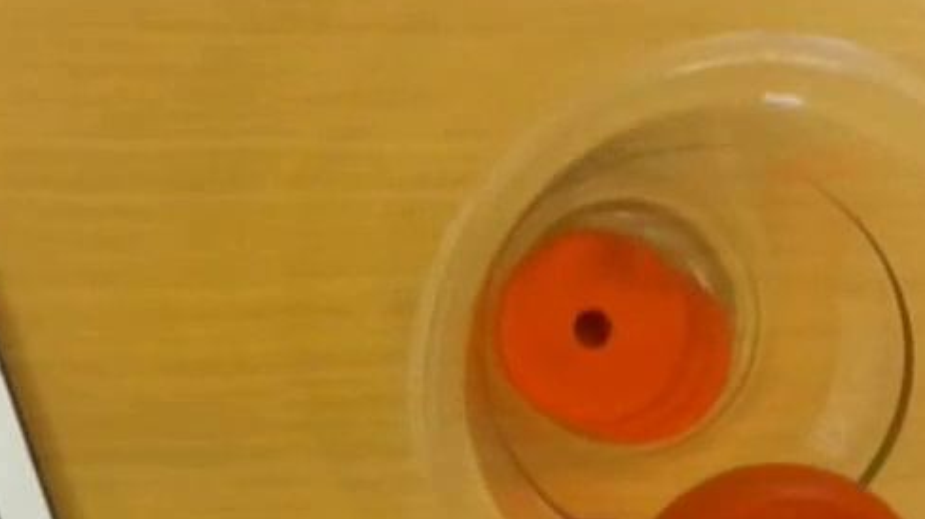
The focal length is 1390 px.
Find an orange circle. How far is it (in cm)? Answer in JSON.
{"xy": [611, 324], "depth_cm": 28.5}
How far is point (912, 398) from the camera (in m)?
0.307
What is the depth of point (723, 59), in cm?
29.1
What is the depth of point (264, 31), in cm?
28.1
